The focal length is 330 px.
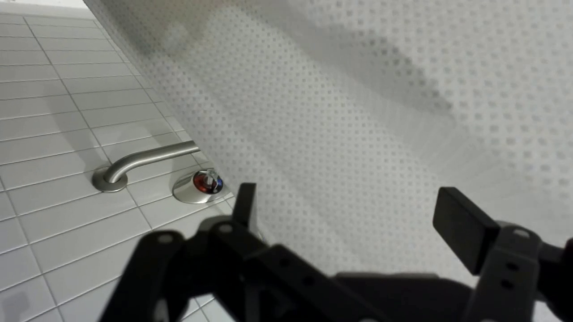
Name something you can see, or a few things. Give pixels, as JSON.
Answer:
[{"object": "dotted curtain", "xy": [340, 134]}]

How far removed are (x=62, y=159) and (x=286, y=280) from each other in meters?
0.960

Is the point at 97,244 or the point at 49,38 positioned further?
the point at 49,38

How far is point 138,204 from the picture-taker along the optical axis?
85.4cm

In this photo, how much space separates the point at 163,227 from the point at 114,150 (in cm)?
28.2

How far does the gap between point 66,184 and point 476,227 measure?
91.8 cm

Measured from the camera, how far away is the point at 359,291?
8.7 cm

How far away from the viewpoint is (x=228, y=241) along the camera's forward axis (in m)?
0.105

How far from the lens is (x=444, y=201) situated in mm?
152

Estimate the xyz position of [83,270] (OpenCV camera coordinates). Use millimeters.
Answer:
(-430, 232, 695)

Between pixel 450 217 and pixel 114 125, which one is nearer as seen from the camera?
pixel 450 217

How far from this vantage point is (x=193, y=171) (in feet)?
3.283

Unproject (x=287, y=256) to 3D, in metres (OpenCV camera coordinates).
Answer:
(0.000, 0.027, 0.092)

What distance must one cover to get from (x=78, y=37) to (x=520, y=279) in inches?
57.81

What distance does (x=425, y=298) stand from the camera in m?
0.086

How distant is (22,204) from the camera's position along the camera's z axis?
734 millimetres

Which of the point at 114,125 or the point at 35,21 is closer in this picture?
the point at 114,125

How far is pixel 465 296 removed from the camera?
87mm
